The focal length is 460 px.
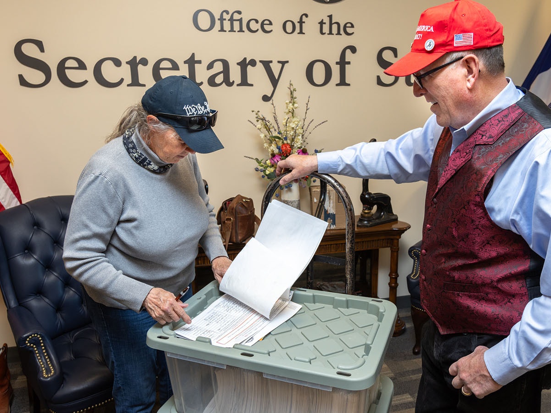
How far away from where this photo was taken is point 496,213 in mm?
972

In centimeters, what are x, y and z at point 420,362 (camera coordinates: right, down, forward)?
(88, 95, 276)

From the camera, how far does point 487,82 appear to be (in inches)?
40.3

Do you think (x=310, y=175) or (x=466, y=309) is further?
(x=310, y=175)

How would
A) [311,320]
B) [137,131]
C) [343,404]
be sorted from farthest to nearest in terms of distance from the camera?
1. [137,131]
2. [311,320]
3. [343,404]

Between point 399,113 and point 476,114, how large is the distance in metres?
2.03

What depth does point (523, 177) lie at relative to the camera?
36.7 inches

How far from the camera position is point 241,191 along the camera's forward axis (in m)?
2.91

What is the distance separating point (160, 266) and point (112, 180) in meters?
0.31

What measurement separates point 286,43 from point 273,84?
0.25m

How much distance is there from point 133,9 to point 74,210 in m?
1.60

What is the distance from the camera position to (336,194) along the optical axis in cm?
287

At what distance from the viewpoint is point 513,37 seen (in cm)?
303

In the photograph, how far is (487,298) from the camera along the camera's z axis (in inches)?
40.9

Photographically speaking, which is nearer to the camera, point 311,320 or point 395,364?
point 311,320

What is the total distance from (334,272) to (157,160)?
2017 millimetres

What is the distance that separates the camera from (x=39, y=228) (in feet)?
7.64

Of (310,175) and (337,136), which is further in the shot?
(337,136)

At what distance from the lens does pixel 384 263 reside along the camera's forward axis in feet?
10.6

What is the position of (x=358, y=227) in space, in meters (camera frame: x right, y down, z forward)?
(0.51, 0.13, 2.80)

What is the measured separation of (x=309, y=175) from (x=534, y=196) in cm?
69

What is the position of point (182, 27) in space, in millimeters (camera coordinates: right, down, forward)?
(-509, -991, 2613)

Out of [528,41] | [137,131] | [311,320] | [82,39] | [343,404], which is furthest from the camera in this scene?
[528,41]
